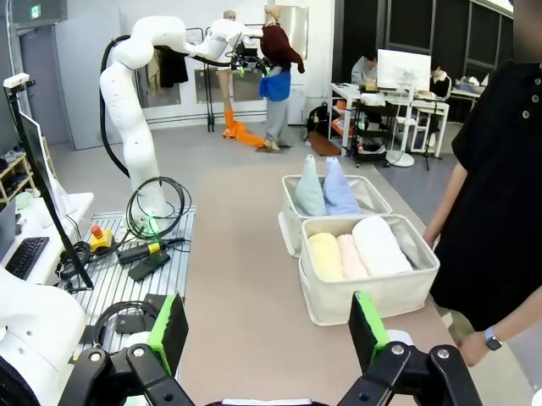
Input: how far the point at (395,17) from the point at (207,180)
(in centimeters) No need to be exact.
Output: roughly 462 centimeters
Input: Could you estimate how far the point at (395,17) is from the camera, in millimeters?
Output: roughly 3947 millimeters
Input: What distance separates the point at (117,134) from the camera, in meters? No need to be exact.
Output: roughly 3.93 meters
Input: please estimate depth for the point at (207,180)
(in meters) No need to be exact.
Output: roughly 1.19 meters
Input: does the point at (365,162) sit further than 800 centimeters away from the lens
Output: no
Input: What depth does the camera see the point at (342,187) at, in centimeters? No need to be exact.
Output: roughly 86 centimeters
